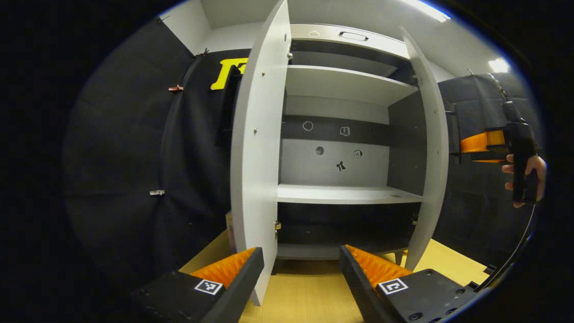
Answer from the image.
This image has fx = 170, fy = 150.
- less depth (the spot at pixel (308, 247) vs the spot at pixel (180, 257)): The spot at pixel (308, 247).
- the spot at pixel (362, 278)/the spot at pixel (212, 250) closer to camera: The spot at pixel (362, 278).
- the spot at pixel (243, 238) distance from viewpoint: 17.0cm.
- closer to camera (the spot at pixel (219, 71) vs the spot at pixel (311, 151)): The spot at pixel (311, 151).
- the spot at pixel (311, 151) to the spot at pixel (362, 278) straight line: 64.3cm.
